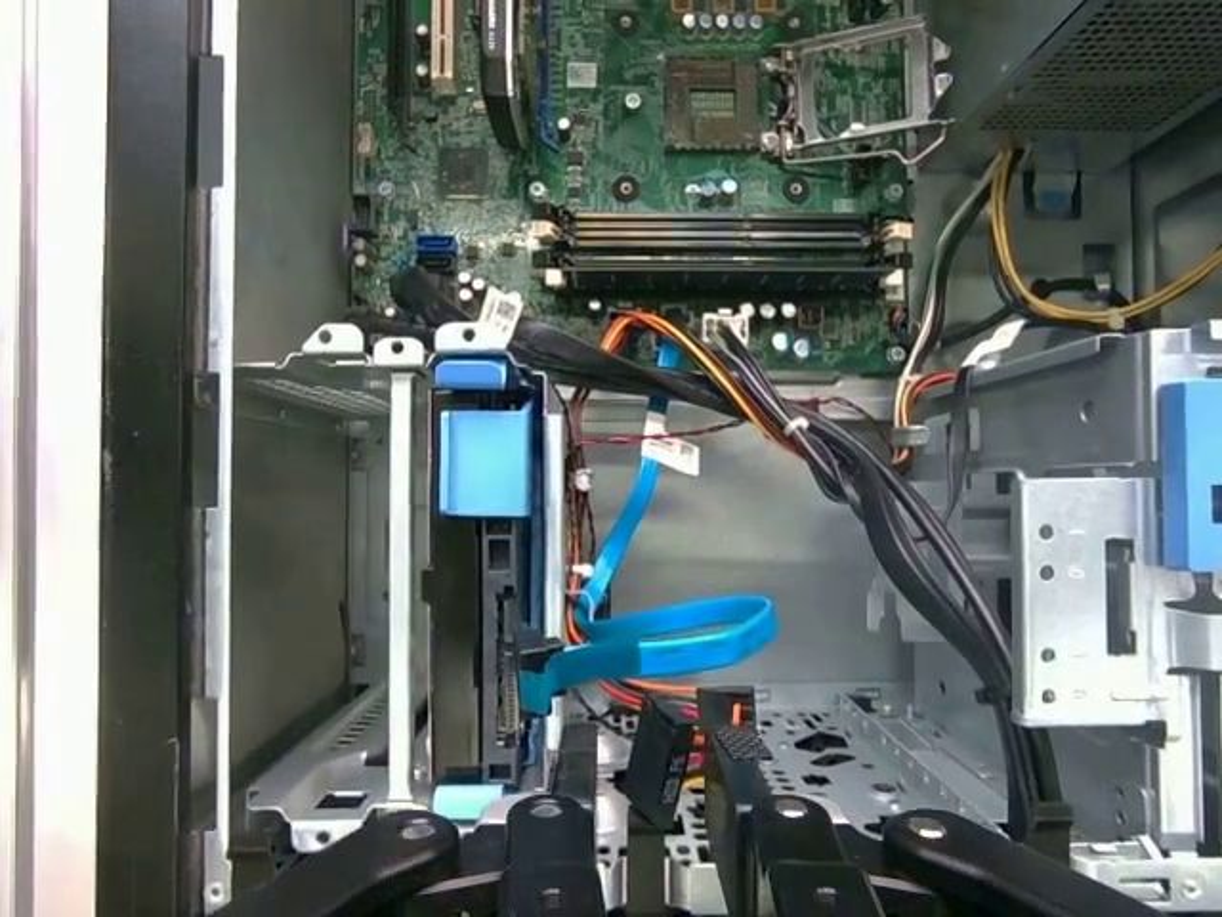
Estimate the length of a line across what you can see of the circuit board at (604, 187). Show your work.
Physical span ~ 24.3 cm
Edge pixels: (354, 187), (905, 187)
Span in the image = 905 - 354 = 551 px
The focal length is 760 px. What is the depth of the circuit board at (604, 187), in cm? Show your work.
Distance from the camera = focal length * physical span / span in the image = 760 * 24.3 / 551 = 33.5 cm
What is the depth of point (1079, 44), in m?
0.245
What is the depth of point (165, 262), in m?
0.172
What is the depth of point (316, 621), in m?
0.291
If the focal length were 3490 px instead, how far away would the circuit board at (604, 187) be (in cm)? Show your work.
Distance from the camera = focal length * physical span / span in the image = 3490 * 24.3 / 551 = 153.9 cm
